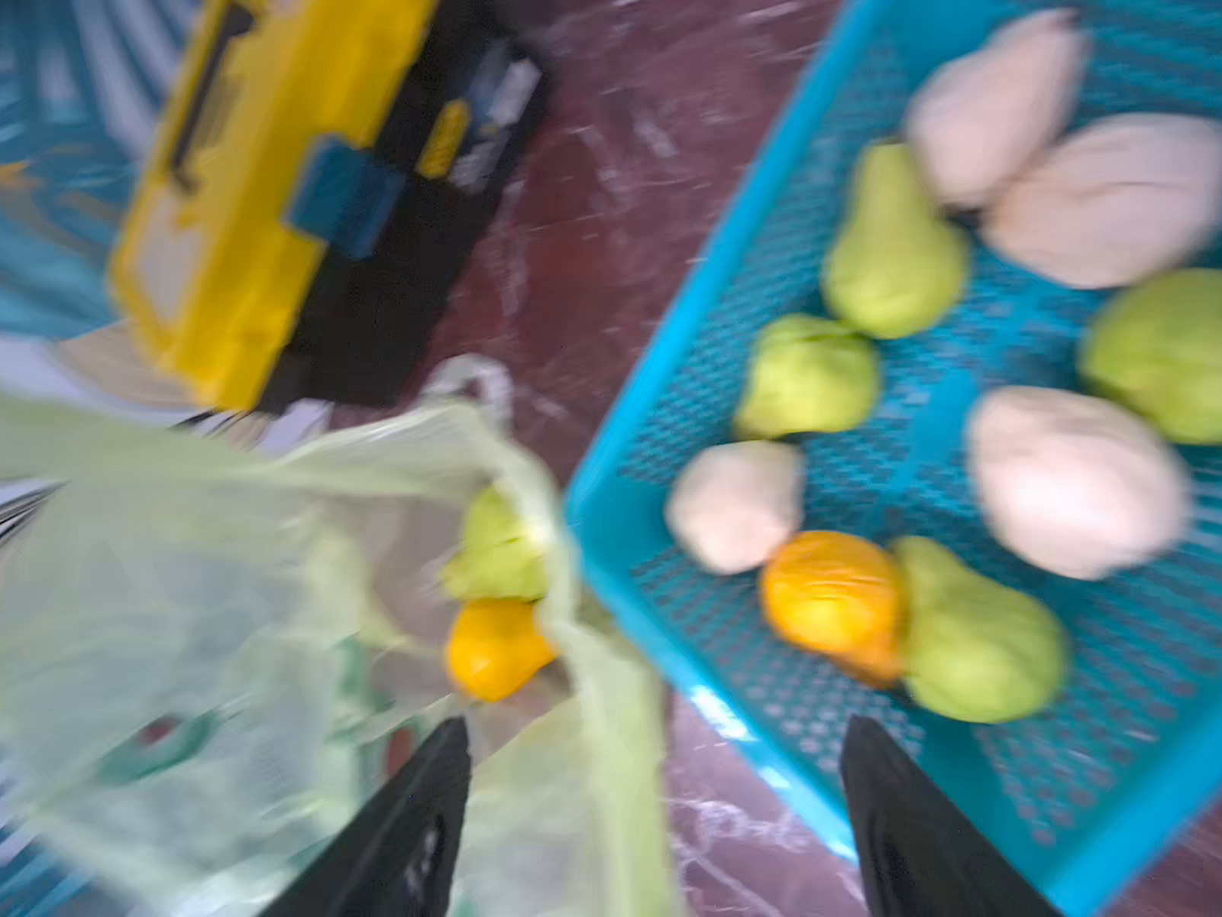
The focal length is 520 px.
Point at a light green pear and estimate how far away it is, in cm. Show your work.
Location: (897, 269)
Endpoints: (843, 225), (969, 267)
Apparent span = √((969 − 843)² + (267 − 225)²) = 133 px
True span ≈ 6.5 cm
Depth = focal length × true span ÷ apparent span = 520 × 6.5 ÷ 133 = 25.4 cm
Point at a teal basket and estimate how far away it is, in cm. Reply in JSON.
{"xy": [1217, 635], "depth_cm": 20.0}
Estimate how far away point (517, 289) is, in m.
0.46
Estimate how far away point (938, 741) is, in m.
0.28
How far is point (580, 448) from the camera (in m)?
0.42
